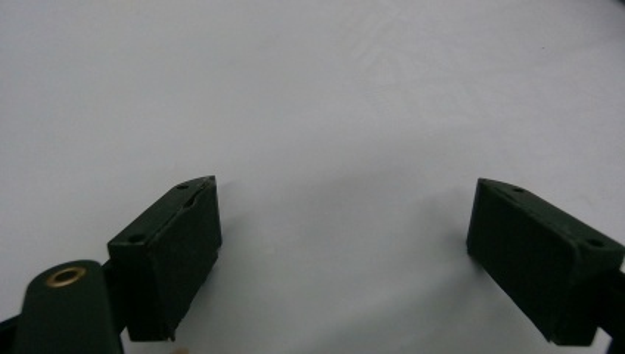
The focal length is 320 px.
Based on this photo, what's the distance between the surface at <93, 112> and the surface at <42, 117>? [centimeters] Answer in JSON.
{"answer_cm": 2.2}

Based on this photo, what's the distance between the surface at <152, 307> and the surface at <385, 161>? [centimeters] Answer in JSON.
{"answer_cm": 9.3}

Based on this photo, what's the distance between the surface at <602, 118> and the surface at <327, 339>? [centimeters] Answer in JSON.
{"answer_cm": 14.6}

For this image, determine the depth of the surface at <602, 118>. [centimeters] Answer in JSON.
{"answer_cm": 13.6}

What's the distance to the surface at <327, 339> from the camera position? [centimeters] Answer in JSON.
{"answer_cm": 9.7}

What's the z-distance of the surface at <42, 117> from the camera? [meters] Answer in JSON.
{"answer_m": 0.136}

